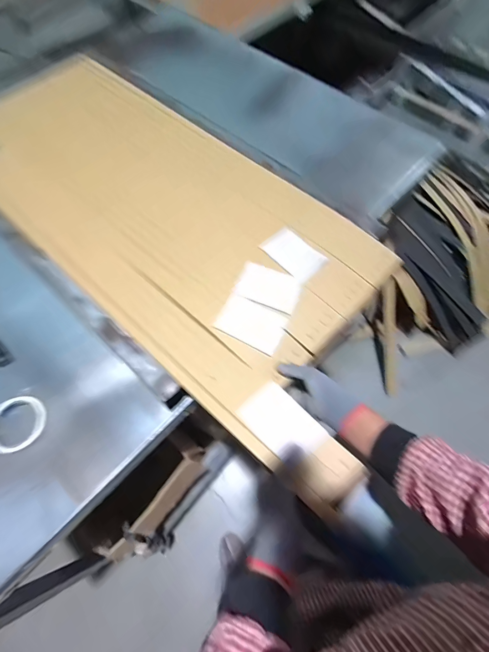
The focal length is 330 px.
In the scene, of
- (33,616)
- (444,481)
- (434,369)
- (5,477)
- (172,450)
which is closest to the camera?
(444,481)

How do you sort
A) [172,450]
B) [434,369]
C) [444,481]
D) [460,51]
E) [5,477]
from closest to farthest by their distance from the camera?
[444,481], [5,477], [172,450], [434,369], [460,51]

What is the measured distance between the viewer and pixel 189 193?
0.72 m

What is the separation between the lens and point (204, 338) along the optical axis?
22.52 inches

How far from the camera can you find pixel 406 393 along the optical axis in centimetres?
154.3

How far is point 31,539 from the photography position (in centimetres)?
50.4

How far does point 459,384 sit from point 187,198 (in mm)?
1445

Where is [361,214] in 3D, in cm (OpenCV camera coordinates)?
(24.1, -22.9, 68.7)

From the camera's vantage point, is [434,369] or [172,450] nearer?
[172,450]

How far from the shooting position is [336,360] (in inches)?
64.44

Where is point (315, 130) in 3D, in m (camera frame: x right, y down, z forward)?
(0.202, -0.555, 0.953)

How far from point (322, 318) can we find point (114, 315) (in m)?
0.37

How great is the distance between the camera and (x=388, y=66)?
1.77 m

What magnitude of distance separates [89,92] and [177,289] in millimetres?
663

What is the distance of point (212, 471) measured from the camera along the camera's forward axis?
1145 mm

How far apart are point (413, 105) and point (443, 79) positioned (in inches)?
9.44

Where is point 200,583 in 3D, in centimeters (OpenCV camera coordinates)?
(-19.7, 114.3, 148.4)

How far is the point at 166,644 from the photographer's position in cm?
131.8

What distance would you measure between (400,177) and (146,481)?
1.10 meters

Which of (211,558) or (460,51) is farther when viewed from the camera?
(460,51)

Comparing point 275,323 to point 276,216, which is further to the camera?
point 276,216

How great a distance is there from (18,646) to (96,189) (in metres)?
1.44

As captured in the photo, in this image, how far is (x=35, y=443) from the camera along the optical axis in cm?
57.2
